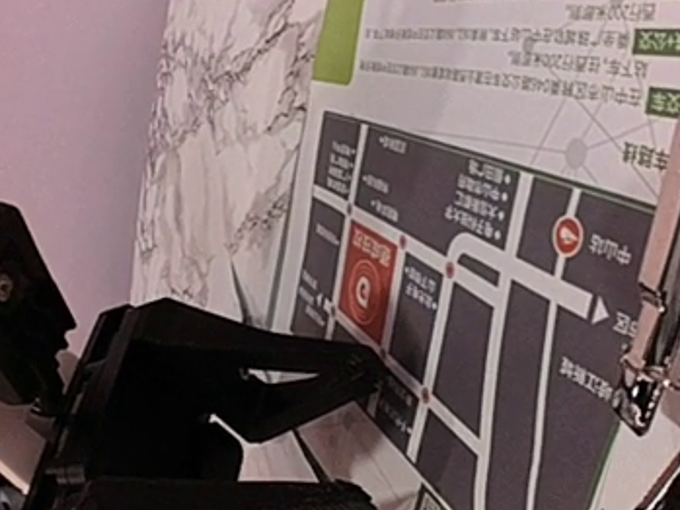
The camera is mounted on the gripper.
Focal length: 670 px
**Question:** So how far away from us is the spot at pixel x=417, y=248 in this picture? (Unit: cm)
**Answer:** 19.2 cm

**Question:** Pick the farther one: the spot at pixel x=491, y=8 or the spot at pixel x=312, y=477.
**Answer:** the spot at pixel x=312, y=477

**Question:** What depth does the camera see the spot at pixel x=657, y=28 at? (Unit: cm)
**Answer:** 11.3 cm

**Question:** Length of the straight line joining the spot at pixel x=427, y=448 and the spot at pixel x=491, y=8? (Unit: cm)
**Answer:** 12.1 cm

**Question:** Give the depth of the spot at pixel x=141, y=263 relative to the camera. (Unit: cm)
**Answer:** 67.4 cm

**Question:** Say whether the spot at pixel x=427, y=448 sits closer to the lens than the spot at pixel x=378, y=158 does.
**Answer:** yes

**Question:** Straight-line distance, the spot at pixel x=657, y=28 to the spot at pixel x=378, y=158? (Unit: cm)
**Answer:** 11.4 cm

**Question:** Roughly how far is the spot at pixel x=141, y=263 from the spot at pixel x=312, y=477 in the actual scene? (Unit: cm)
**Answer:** 47.8 cm

